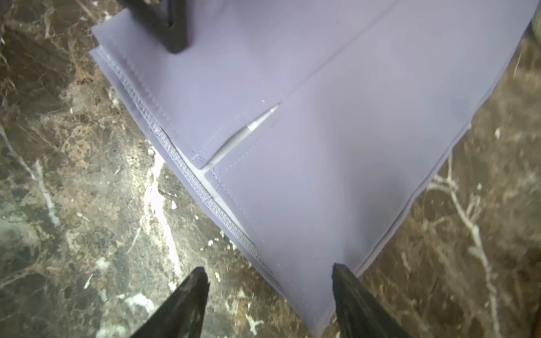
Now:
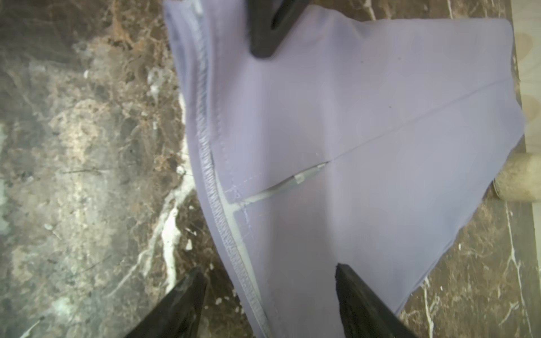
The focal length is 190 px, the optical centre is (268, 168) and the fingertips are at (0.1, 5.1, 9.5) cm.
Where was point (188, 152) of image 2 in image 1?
[150, 141]
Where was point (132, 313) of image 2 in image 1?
[147, 261]
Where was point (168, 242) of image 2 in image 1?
[157, 206]
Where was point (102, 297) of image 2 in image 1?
[124, 254]
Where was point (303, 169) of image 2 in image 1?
[255, 117]
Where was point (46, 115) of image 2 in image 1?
[58, 146]
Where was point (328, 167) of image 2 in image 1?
[282, 106]
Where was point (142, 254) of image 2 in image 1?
[142, 219]
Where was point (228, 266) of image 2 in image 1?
[211, 215]
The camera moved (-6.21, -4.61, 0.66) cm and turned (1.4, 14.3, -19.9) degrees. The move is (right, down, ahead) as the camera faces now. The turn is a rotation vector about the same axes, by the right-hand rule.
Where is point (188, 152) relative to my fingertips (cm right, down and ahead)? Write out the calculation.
Same point in image 1: (150, 141)
Lens distortion: small
Corrected for the turn = (150, 141) rotated by (-1.4, -14.3, 19.9) degrees = (93, 85)
Parallax in x = 93 - 188 = -95 px
Pixels from centre = 93 - 268 = -175 px
Depth = (focal length · move right - pixels from centre · move ahead) / parallax = (190 · (-6.21) - (-175) · 0.66) / (-95) = (-1179.9 - (-115.5)) / (-95) = -1064.4 / (-95) = 11.2 cm
Right of the camera = (x - centre x) · depth / focal length = (188 - 268) · 11.2 / 190 = -4.7 cm
Down from the camera = (y - centre y) · depth / focal length = (152 - 168) · 11.2 / 190 = -0.9 cm
Offset = (right, down, depth) - fingertips = (-4.7, -0.9, 11.2) - (0.1, 5.1, 9.5) = (-4.8, -6.0, 1.7) cm
Is that point where the fingertips would close? no
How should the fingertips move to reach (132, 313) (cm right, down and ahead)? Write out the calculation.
Same point in image 1: (147, 261)
Lens distortion: small
Corrected for the turn = (147, 261) rotated by (-1.4, -14.3, 19.9) degrees = (29, 222)
Parallax in x = 29 - 132 = -103 px
Pixels from centre = 29 - 268 = -239 px
Depth = (focal length · move right - pixels from centre · move ahead) / parallax = (190 · (-6.21) - (-239) · 0.66) / (-103) = (-1179.9 - (-157.74)) / (-103) = -1022.16 / (-103) = 9.9 cm
Right of the camera ≈ -7.1 cm
Down from the camera ≈ 7.1 cm
Offset = (right, down, depth) - fingertips = (-7.1, 7.1, 9.9) - (0.1, 5.1, 9.5) = (-7.2, 2.0, 0.4) cm
Is that point where the fingertips would close? no
